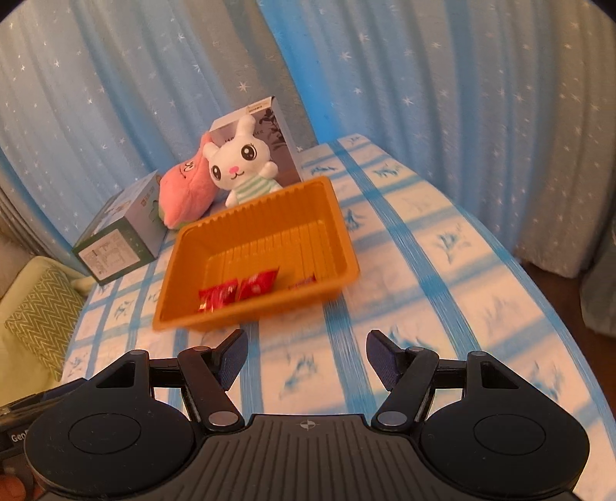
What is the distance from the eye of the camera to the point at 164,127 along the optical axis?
0.703 meters

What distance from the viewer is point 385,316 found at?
31.6 centimetres

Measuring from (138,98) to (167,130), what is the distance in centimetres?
14.6

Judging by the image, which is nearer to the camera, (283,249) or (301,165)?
(283,249)

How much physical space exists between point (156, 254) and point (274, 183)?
1.028 ft

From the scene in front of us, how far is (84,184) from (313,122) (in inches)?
35.83

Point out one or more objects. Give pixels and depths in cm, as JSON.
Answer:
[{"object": "orange plastic tray", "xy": [338, 239], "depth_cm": 34.0}, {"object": "pink plush", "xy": [184, 188], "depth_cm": 56.1}, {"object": "green box", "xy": [119, 239], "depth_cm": 52.5}, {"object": "white bunny plush", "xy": [239, 166], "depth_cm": 46.9}, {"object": "grey box", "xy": [270, 123], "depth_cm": 49.3}]

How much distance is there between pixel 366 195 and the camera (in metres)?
0.482

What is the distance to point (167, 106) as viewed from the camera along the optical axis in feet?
2.169

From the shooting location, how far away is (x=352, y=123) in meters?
0.703

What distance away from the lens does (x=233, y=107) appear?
630mm

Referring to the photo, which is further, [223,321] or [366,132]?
[366,132]

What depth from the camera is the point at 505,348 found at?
0.234 meters

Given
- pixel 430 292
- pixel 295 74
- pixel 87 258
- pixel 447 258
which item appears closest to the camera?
pixel 430 292

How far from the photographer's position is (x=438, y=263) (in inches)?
13.35

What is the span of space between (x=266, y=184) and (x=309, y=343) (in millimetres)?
297

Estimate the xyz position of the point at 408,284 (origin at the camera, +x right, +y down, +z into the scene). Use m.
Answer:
(0.122, 0.022, 0.334)

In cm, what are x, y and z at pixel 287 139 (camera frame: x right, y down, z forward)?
(-4.1, -26.0, 55.1)
